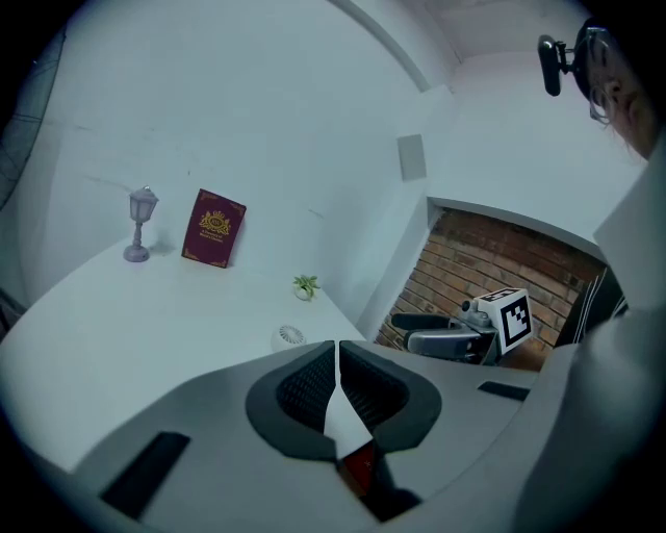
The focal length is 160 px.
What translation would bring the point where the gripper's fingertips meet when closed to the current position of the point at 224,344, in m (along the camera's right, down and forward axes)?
(-0.210, 0.092, 0.126)

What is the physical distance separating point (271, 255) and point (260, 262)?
0.049 metres

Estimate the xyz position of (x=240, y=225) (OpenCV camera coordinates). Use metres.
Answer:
(-0.327, -0.139, 0.493)

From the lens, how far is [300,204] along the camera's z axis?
572 mm

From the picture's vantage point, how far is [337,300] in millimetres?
852

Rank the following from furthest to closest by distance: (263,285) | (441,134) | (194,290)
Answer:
(441,134) > (263,285) > (194,290)

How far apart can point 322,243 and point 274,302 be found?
335mm

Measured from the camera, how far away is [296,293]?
54.7 cm

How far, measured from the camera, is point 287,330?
11.89 inches

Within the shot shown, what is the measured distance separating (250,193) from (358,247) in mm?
542

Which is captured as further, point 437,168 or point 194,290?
point 437,168

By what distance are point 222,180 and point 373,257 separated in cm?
72.5

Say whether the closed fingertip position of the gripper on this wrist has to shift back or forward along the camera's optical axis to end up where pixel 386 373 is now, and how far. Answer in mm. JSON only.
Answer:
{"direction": "back", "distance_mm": 52}

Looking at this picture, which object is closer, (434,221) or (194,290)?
(194,290)

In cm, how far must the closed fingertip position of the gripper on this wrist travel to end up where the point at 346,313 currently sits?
76.4

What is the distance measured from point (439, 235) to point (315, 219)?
2.145 ft

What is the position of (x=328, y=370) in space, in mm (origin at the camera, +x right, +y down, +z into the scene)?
(-4, 64, 85)

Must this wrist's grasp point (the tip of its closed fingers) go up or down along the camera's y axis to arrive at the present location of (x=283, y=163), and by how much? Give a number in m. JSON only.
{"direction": "up", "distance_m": 0.411}

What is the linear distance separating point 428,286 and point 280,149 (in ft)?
2.900

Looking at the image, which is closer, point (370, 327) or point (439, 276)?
point (439, 276)

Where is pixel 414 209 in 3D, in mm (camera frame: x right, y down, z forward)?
(386, -267, 687)

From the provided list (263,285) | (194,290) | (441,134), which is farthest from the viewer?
(441,134)

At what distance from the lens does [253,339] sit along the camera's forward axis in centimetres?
28.3

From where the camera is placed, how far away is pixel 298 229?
60.5 cm

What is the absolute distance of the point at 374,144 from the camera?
24.21 inches

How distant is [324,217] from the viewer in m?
0.640

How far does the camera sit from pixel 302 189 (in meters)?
0.554
